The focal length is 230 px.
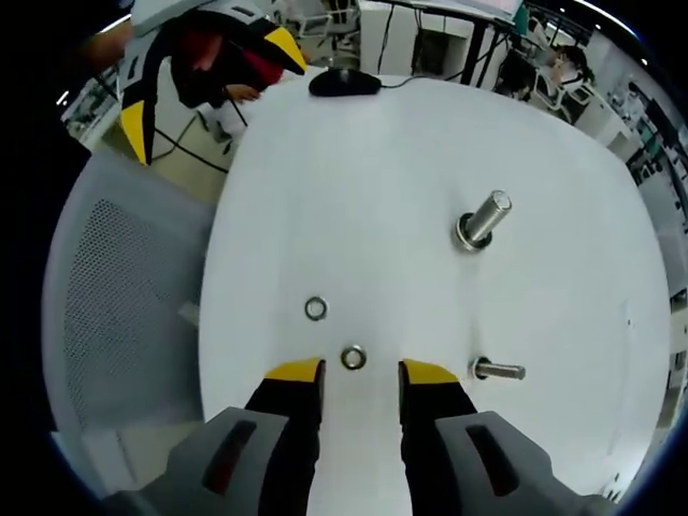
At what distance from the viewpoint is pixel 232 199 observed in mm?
218

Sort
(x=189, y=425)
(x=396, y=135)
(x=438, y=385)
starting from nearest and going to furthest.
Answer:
(x=438, y=385)
(x=189, y=425)
(x=396, y=135)

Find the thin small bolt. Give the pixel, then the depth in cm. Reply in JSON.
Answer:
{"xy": [497, 370], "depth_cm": 12.3}

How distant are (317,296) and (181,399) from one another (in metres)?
0.180

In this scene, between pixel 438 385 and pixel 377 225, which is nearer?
pixel 438 385

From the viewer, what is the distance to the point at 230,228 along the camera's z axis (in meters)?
0.206

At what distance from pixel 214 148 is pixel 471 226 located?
1815mm

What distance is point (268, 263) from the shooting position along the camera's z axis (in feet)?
0.626

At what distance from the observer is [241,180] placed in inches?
8.96

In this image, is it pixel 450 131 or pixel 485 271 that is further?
pixel 450 131

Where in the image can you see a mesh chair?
[118, 300]

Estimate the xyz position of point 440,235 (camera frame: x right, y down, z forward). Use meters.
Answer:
(0.079, -0.024, 0.193)

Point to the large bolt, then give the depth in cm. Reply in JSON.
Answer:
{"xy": [481, 221], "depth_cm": 15.1}

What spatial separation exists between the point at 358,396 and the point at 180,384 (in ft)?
0.569

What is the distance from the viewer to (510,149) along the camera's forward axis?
0.236 m

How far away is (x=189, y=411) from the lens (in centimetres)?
14.5

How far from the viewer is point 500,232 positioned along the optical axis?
0.633ft

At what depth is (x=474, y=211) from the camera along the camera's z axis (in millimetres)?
202

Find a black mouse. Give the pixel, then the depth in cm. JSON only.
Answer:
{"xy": [344, 84], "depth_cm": 26.0}

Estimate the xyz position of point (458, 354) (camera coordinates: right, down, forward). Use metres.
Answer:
(0.085, 0.073, 0.158)

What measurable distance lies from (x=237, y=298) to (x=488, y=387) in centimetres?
23.0
